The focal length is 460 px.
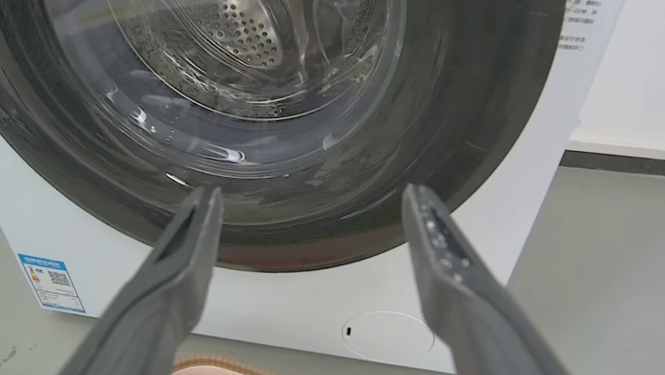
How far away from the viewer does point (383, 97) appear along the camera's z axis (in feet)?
1.253

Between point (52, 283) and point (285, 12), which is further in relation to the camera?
point (52, 283)

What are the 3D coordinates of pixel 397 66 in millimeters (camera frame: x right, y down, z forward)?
(50, -95, 359)

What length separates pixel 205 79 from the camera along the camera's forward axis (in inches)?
17.79

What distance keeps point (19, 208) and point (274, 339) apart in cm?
36.9

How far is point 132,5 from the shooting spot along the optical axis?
1.323ft

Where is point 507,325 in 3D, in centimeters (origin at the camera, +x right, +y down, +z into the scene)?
(2.7, 2.2, 7.4)

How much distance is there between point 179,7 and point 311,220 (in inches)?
9.25

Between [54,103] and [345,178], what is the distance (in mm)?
281

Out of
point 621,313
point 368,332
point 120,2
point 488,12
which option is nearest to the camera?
point 488,12

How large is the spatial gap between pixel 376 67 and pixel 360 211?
0.130 m

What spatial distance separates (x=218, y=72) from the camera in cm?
44.8

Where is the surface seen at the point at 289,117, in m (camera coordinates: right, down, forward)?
(-0.043, -0.070, 0.449)

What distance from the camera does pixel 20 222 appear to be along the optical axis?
21.65 inches

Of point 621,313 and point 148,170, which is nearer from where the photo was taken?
point 148,170

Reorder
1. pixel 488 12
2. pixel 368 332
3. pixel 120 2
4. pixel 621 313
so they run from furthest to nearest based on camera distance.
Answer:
pixel 621 313 → pixel 368 332 → pixel 120 2 → pixel 488 12

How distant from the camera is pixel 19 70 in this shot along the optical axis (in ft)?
1.282

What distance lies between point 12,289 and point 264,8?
663 mm

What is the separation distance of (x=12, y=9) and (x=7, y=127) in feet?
0.378

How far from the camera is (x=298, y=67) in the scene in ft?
1.433

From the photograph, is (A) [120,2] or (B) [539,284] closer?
(A) [120,2]

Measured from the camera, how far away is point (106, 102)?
0.429 metres

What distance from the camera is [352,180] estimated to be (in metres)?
0.420
